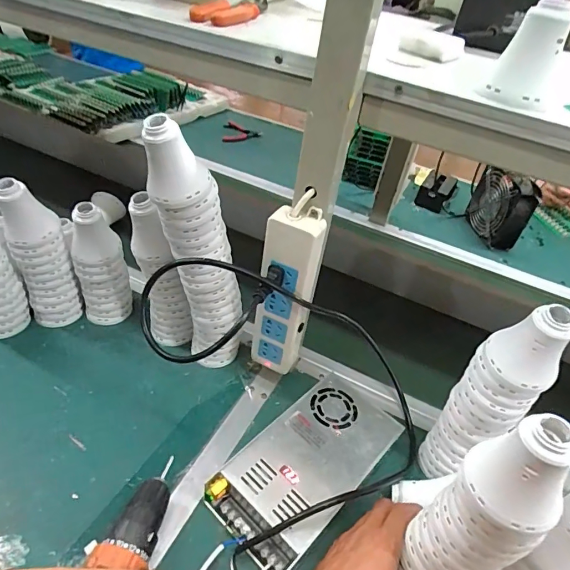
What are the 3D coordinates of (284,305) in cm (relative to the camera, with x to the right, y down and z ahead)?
(-0.1, 2.4, 50.5)

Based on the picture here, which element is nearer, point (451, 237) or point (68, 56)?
point (451, 237)

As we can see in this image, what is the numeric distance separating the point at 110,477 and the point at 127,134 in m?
0.895

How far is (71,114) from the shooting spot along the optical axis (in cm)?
108.8

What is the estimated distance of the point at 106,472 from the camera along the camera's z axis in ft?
1.567

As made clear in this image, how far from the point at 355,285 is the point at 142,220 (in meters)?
0.403

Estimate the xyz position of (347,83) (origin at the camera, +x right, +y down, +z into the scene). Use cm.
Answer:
(5.4, -17.6, 37.5)

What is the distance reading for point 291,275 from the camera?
47.2cm

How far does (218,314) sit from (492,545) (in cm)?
36.6

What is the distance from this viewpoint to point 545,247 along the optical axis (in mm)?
991

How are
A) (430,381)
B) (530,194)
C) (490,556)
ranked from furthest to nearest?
1. (530,194)
2. (430,381)
3. (490,556)

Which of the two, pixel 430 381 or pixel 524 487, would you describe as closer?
pixel 524 487

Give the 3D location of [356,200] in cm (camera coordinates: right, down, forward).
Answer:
(17.6, -20.9, 106.4)

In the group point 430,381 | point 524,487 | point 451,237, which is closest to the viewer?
point 524,487

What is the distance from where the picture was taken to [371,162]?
1093 millimetres

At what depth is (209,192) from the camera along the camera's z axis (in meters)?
0.442

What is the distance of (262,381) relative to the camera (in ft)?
1.972

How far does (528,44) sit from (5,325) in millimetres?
682

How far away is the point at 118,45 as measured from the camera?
0.496 metres

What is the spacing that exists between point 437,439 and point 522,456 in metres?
0.243

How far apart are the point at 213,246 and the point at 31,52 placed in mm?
1497

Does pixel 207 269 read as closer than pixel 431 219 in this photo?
Yes

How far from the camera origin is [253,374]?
0.608 m
